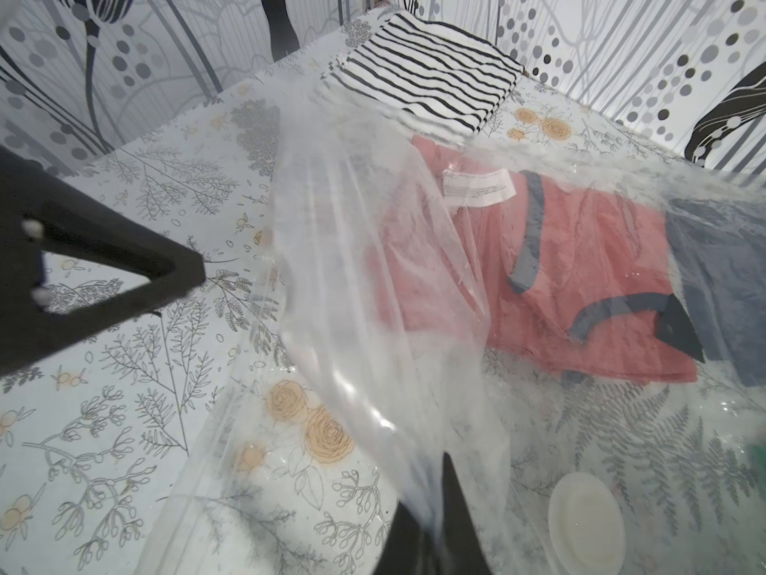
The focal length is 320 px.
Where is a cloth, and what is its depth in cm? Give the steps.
Position in the image: (420, 66)
Opposite edges: (363, 42), (503, 100)
Apparent size = √((503 − 363)² + (100 − 42)²) = 152 px
Actual size ≈ 20.1 cm
Distance = focal length × actual size ÷ apparent size = 320 × 20.1 ÷ 152 = 42.3 cm
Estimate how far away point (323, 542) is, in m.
0.202
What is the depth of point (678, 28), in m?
0.363
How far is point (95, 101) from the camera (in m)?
0.343
